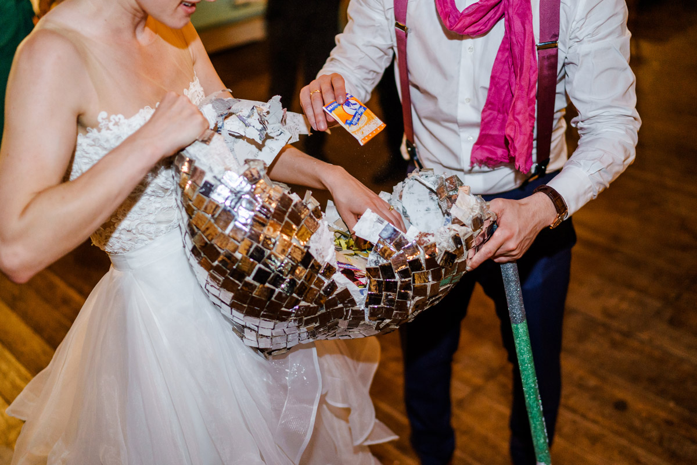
[request] is the shirt cuff near (572,188) thinner than 3cm across
Return a boolean.
[reply] false
[request] I need the length of the candy packet. Round it.
[reply] 8cm
[request] gripper aperture needed for the candy packet? Round it.
[reply] 5cm
